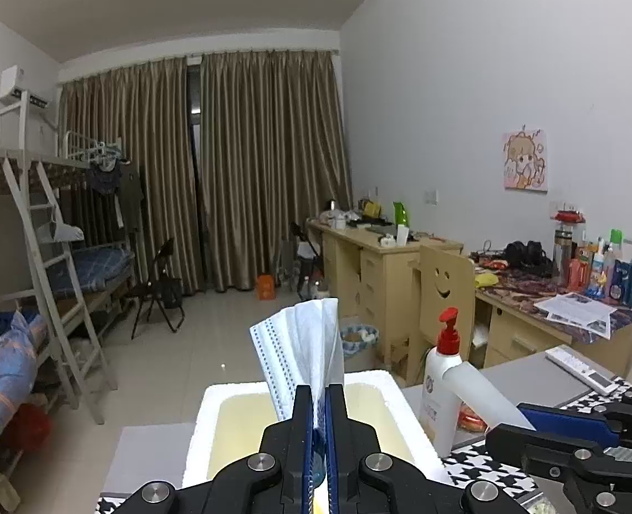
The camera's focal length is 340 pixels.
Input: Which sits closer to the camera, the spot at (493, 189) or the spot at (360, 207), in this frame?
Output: The spot at (493, 189)
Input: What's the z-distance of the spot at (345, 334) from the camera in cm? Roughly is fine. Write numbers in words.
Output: One hundred ninety-one centimetres
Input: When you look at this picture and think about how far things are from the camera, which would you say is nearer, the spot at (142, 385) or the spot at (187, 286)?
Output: The spot at (142, 385)
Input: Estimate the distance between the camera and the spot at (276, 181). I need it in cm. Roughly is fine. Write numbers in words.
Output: Three hundred seventy-three centimetres
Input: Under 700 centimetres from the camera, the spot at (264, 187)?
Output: Yes
